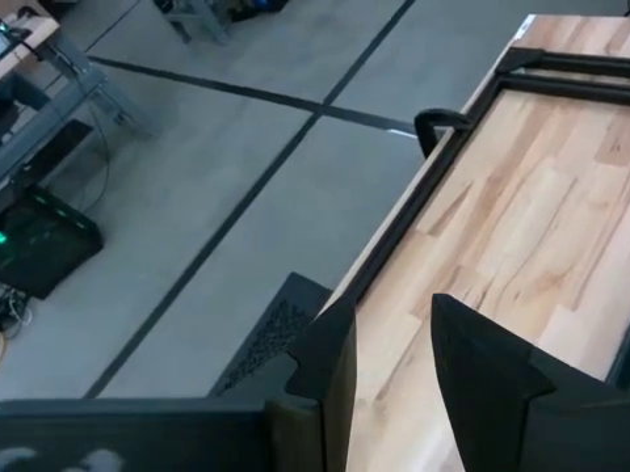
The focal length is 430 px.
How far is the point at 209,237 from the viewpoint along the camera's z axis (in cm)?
198.6

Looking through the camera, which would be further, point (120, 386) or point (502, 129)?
point (120, 386)

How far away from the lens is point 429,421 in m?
0.471

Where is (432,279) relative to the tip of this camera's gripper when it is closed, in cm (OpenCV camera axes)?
(14.0, 3.9, 45.7)

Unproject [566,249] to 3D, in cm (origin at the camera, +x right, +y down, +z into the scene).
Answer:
(31.4, 1.7, 50.2)

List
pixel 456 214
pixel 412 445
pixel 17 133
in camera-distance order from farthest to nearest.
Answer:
pixel 17 133
pixel 456 214
pixel 412 445

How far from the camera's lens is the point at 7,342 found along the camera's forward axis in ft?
7.113

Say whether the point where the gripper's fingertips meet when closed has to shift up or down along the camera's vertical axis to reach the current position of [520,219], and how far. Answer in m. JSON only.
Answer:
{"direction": "up", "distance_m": 0.042}

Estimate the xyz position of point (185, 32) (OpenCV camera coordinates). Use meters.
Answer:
(-0.998, -1.588, 3.409)

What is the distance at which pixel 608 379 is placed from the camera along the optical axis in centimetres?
39.7

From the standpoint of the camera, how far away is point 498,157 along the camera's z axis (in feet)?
2.042

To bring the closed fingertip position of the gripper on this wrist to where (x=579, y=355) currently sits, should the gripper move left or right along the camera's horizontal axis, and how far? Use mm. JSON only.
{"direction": "right", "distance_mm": 268}

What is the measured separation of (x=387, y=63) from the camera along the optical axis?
235.5 centimetres

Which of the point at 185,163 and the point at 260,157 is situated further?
the point at 185,163

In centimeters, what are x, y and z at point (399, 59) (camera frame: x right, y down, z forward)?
(47.2, -97.9, 232.9)

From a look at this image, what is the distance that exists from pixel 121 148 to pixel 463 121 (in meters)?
2.531

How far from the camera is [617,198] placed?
50.6 cm

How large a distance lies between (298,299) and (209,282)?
3.240ft

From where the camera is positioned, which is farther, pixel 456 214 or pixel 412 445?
pixel 456 214

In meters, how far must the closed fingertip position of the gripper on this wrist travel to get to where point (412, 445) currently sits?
0.428

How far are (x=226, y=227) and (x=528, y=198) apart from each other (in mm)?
1625

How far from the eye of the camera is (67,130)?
227.4 cm

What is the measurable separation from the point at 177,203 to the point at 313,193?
0.729 m

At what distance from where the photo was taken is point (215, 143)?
2.391 metres

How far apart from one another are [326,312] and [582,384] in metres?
0.050

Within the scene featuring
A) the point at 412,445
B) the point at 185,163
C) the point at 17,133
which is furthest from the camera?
the point at 185,163

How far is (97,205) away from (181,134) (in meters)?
0.612
